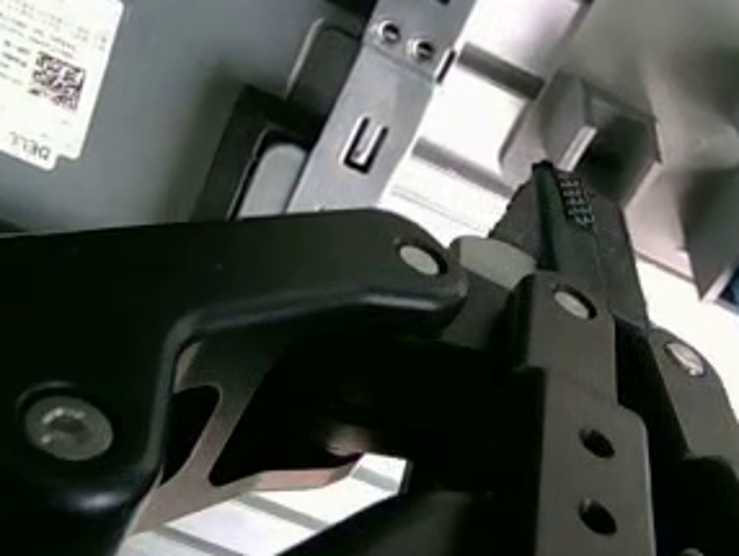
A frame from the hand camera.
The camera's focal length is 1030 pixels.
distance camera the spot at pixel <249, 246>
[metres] 0.104 m
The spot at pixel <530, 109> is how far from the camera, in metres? 0.367 m
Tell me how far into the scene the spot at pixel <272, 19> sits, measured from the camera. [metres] 0.203 m
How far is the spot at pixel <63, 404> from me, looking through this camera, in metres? 0.078 m
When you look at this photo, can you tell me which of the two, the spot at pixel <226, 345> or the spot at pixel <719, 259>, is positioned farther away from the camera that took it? the spot at pixel <719, 259>
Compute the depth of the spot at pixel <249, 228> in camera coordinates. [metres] 0.106 m
